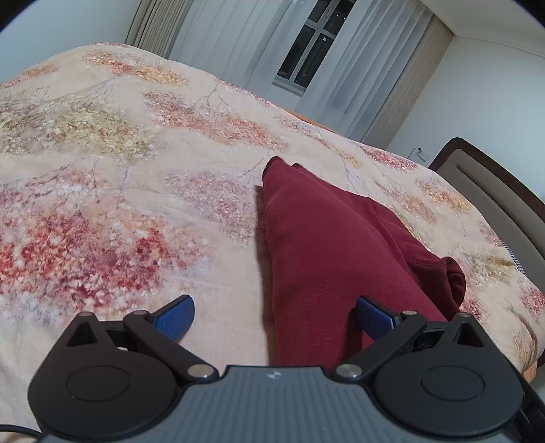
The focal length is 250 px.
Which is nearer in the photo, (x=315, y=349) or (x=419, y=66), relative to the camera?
(x=315, y=349)

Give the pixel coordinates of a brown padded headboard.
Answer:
[494,184]

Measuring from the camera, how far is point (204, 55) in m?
1.974

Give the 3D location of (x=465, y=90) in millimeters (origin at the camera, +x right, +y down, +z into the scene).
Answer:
(1866, -1425, 1630)

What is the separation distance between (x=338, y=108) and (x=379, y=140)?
0.643m

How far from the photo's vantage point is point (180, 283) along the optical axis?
16.9 centimetres

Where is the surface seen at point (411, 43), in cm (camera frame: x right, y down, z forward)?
(152.4, -216.0, 190.2)

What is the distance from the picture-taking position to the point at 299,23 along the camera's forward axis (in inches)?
72.55

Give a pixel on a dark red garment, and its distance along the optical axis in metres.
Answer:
[324, 239], 0.182 metres

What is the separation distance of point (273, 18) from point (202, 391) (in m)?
2.769

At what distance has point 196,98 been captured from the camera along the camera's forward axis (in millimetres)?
467

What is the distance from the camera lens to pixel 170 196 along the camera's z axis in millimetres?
235

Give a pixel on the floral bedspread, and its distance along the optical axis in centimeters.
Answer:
(119, 204), 19.3 centimeters

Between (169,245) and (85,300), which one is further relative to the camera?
(169,245)

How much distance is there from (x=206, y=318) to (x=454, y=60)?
3262mm

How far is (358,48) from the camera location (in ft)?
6.600

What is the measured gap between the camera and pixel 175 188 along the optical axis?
24.7cm

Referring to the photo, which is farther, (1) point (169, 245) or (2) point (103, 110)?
(2) point (103, 110)

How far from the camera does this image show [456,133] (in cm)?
174.5

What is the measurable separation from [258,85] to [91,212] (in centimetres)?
256.3
